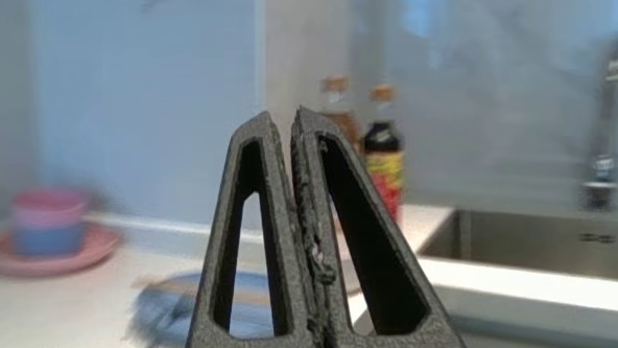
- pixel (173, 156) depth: 100 cm
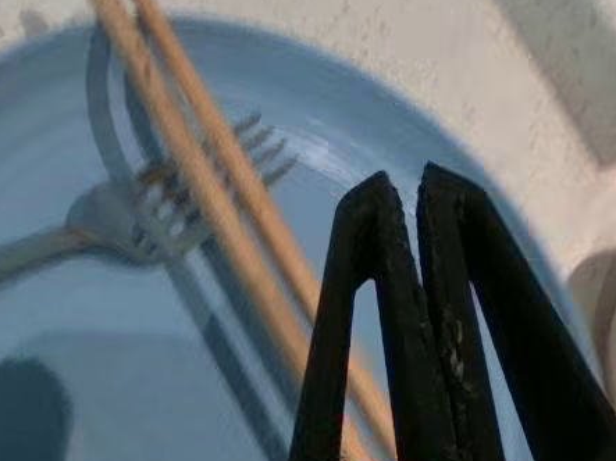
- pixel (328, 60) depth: 31 cm
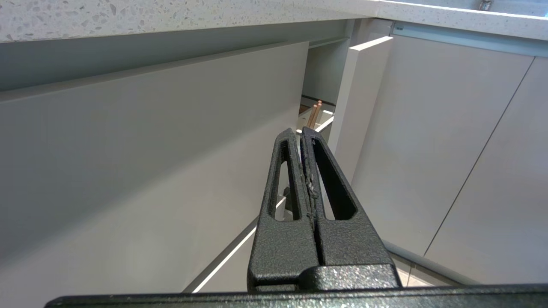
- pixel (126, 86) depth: 23 cm
